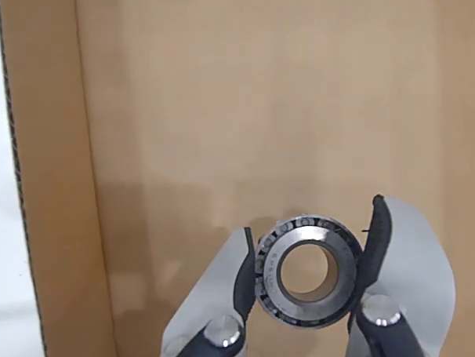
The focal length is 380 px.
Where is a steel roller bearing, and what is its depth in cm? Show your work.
Pixel: (328, 304)
Opposite edges: (300, 326), (313, 215)
Size in pixels = √((313 - 300)² + (326 - 215)²) = 112 px
Actual size ≈ 3.6 cm
Depth = focal length × actual size / size in pixels = 380 × 3.6 / 112 = 12.2 cm
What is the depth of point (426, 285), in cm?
9.3
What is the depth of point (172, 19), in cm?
15.8
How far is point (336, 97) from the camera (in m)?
0.173
